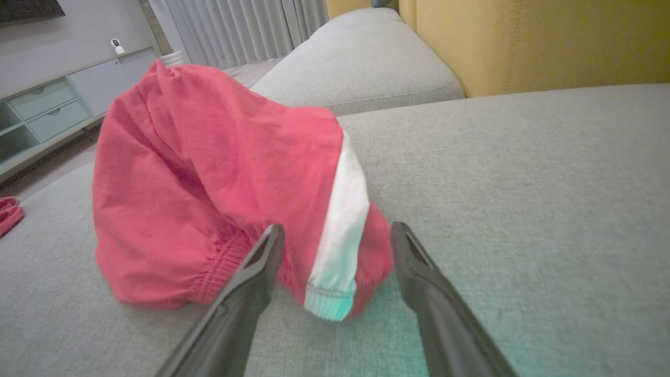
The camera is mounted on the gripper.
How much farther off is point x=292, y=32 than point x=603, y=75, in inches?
119.6 in

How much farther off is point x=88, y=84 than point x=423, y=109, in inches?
65.5 in

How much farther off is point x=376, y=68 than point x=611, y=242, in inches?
18.8 in

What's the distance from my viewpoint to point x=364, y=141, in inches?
11.1 in

